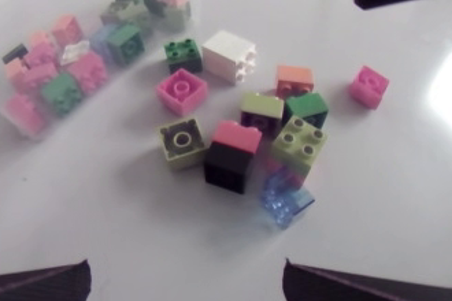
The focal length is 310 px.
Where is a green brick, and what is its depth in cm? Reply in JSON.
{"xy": [297, 145], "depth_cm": 20.2}
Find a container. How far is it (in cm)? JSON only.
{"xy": [39, 30], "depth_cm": 19.0}
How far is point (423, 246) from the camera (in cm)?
19.6
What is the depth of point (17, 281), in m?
0.07
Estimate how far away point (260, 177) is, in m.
0.24
